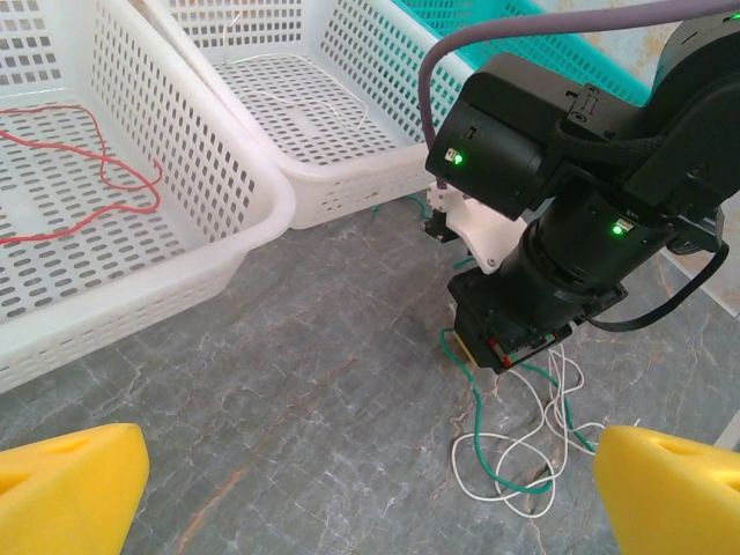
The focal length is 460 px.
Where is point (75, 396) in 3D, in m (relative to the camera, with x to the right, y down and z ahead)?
(-0.180, 0.073, 0.281)

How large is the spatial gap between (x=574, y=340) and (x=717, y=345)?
0.598ft

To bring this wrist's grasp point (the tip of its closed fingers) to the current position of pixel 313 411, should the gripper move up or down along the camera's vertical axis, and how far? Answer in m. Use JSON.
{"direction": "down", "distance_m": 0.057}

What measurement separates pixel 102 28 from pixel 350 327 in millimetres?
333

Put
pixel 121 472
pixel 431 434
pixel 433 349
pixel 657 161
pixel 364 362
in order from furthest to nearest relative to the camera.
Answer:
1. pixel 433 349
2. pixel 364 362
3. pixel 431 434
4. pixel 657 161
5. pixel 121 472

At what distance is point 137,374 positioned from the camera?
0.981 feet

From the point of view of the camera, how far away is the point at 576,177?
216 millimetres

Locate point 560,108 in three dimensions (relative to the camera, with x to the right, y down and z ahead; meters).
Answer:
(0.088, -0.076, 0.203)

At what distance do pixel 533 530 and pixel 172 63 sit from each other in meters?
0.419

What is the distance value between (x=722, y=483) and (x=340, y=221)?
38.3 cm

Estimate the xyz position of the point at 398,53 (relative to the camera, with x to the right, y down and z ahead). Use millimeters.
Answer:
(38, -252, 508)

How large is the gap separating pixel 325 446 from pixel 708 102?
0.886ft

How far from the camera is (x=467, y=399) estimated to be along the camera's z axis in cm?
35.4

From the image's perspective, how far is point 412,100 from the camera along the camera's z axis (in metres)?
0.508

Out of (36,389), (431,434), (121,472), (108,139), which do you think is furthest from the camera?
(108,139)

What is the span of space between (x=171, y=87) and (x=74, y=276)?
156 mm

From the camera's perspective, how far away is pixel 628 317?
1.512 feet

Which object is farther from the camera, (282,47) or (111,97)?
(282,47)

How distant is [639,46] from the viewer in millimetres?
572

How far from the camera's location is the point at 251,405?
0.307m

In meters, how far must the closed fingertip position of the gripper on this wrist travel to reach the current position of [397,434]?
0.241

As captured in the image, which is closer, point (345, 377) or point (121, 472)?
point (121, 472)

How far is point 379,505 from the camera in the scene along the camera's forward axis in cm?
29.0

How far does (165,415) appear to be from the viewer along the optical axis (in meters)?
0.288

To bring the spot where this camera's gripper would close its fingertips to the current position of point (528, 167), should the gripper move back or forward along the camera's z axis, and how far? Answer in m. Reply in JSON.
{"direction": "forward", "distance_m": 0.124}

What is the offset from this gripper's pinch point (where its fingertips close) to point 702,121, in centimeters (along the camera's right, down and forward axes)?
(11.9, -9.0, 6.6)

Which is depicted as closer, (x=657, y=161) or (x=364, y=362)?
(x=657, y=161)
